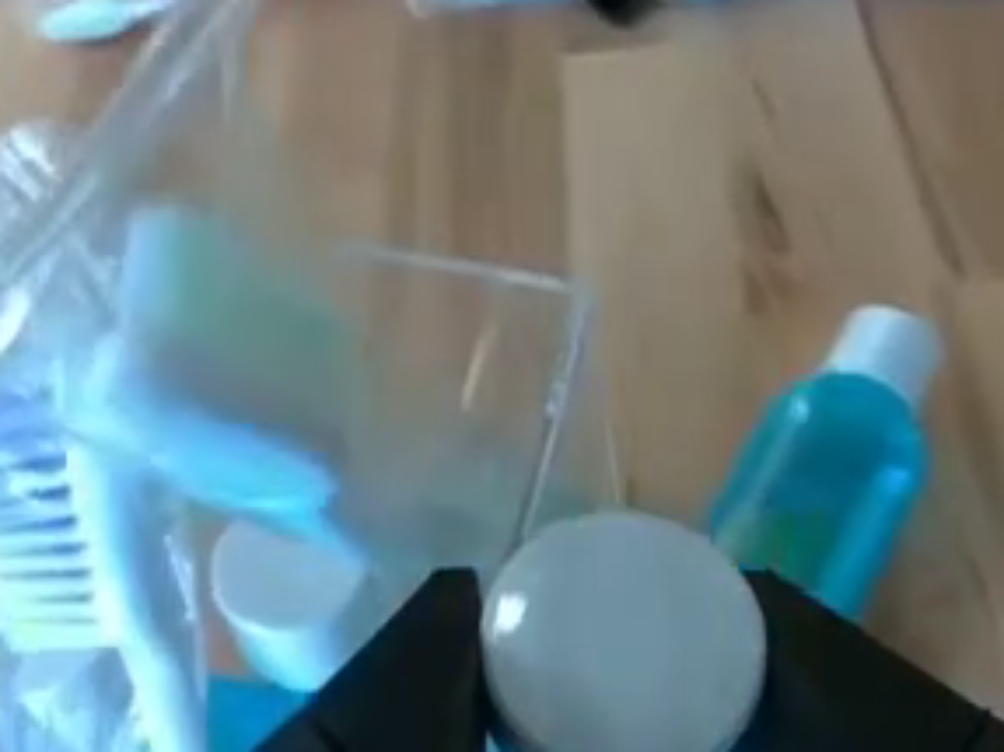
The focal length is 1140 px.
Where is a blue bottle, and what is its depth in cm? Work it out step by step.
Location: (830, 466)
Endpoints: (769, 413), (921, 484)
Size in the image = √((921 − 769)² + (484 − 413)²) = 168 px
Physical size ≈ 3.5 cm
Distance from the camera = focal length × physical size / size in the image = 1140 × 3.5 / 168 = 23.8 cm
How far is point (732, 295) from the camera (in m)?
0.29
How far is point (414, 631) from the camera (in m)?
0.09
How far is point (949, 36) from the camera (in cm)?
32.5
